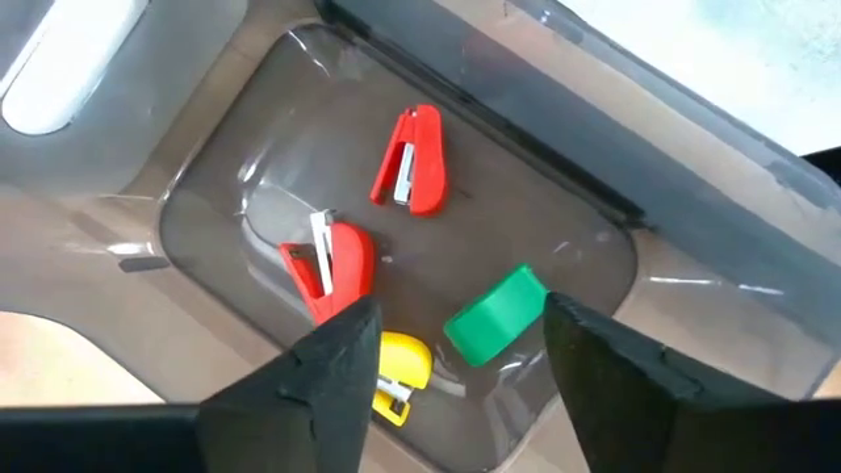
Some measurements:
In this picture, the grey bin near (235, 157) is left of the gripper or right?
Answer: left
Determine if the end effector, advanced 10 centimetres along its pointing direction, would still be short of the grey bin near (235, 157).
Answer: no
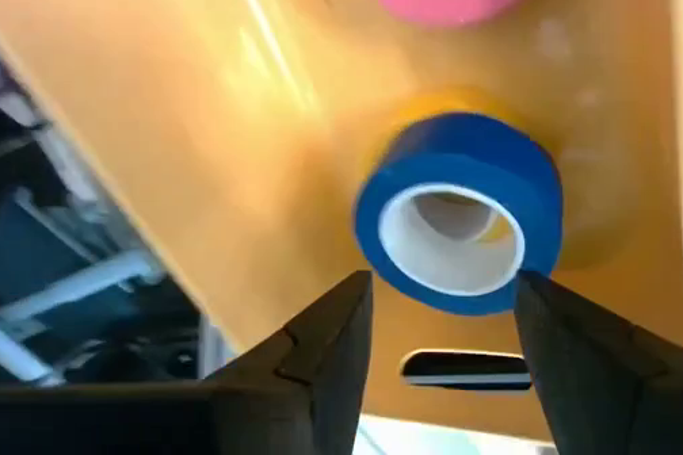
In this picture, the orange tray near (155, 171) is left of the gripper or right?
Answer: left
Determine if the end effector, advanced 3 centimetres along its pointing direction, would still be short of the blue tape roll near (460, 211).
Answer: yes
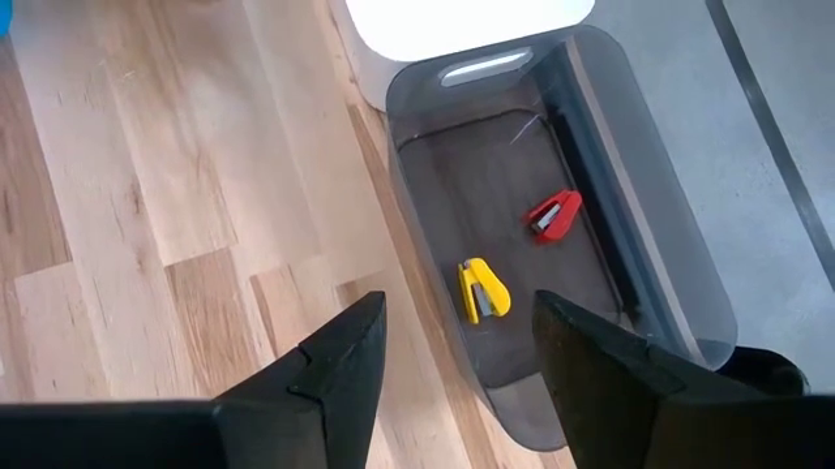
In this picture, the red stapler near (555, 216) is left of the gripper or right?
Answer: right
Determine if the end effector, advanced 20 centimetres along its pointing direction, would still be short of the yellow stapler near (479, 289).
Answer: no
